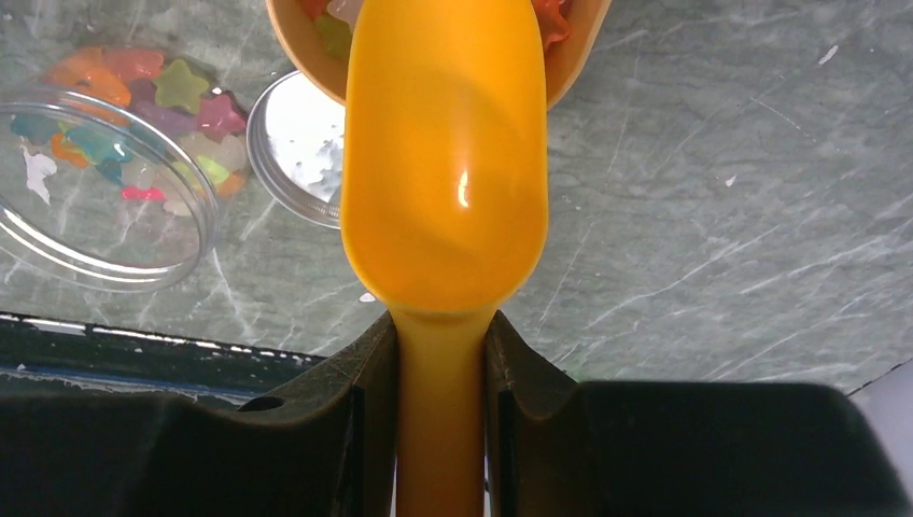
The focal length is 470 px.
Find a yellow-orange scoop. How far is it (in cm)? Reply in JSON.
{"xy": [445, 183], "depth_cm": 11.2}
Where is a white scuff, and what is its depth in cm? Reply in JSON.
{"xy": [39, 164], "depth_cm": 22.2}
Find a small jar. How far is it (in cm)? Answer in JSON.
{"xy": [125, 169], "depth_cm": 22.3}
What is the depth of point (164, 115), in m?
0.197
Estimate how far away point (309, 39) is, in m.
0.159
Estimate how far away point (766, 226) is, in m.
0.266
